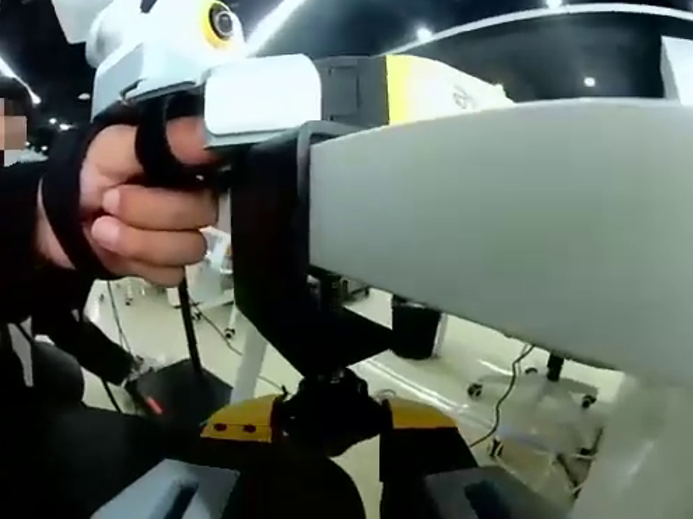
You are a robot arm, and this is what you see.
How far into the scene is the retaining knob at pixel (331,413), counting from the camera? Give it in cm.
about 9.2 cm

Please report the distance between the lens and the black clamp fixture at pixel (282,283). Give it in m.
about 0.068 m

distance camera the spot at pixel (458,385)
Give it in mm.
about 1146 mm

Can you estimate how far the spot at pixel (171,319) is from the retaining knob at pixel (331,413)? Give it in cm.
about 182.4 cm

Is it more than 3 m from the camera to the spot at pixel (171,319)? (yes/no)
no

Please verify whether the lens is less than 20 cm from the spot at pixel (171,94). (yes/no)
yes

